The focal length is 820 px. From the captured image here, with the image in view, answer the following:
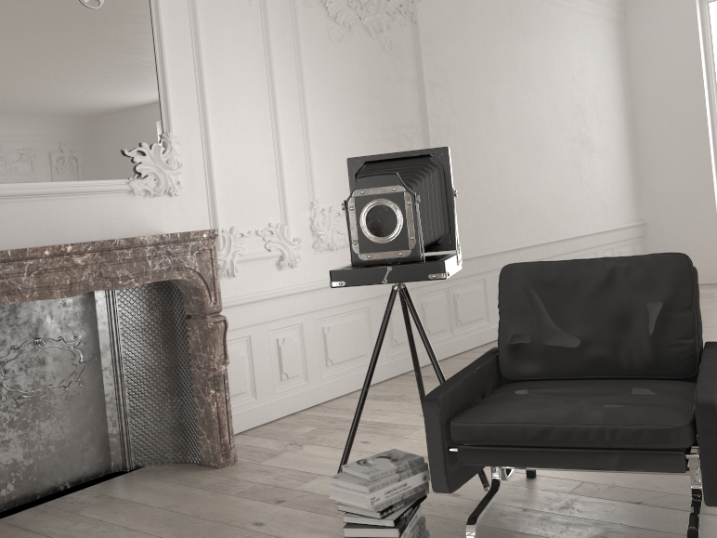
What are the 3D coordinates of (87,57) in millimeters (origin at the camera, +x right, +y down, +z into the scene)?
(-1435, -1123, 4327)

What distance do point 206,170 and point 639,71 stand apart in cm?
695

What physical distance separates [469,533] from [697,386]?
93 cm

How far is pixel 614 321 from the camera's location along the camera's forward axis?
3.32 metres

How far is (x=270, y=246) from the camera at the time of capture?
17.3ft

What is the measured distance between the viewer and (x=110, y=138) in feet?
14.5

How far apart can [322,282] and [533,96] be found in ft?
12.0

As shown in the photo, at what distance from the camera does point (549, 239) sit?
322 inches

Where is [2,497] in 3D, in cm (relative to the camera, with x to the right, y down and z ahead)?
(-170, 109, 406)

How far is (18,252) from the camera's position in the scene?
352cm

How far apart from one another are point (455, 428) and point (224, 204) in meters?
2.62

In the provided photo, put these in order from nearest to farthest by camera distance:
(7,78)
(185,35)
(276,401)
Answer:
(7,78)
(185,35)
(276,401)

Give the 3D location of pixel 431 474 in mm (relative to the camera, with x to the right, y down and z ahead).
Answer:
(256, 716, 2923)

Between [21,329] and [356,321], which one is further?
[356,321]

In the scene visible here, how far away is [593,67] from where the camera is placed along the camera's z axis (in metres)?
9.24

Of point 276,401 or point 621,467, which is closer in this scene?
point 621,467

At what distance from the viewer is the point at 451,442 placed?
2.95 meters

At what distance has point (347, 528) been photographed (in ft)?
9.35

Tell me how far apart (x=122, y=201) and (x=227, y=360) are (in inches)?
40.7

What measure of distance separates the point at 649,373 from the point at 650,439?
70cm

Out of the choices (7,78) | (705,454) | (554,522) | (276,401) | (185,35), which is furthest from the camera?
(276,401)

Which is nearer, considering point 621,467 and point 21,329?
point 621,467

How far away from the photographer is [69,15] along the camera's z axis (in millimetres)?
4248
